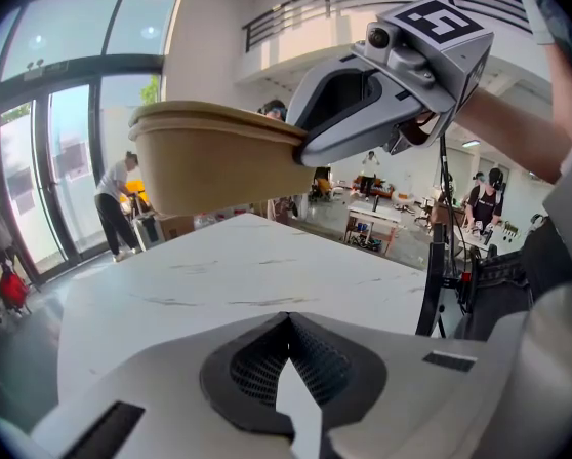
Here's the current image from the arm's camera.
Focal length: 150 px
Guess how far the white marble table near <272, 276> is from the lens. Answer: Somewhere near 32.5 cm.
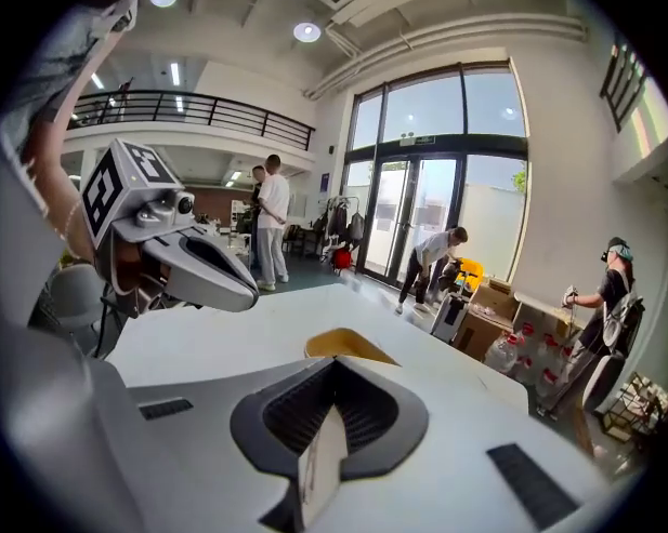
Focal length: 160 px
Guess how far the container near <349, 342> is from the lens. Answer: Somewhere near 31.3 cm.
